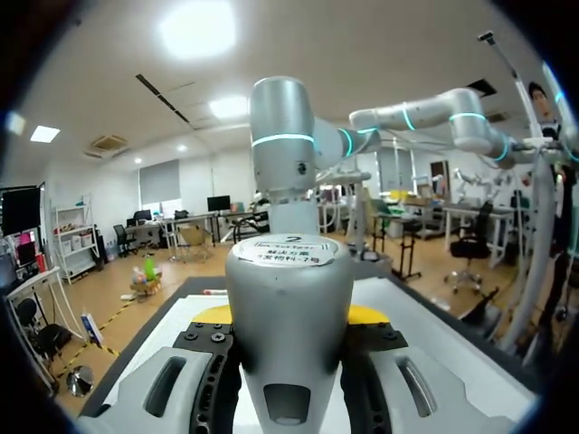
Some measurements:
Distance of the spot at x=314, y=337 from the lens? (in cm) 6.2 cm.
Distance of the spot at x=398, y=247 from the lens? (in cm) 297.4 cm.
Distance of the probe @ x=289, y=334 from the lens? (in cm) 6.1 cm.
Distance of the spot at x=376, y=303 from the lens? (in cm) 38.8 cm.
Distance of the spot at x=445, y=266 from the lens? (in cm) 202.5 cm.
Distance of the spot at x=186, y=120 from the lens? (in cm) 266.4 cm.
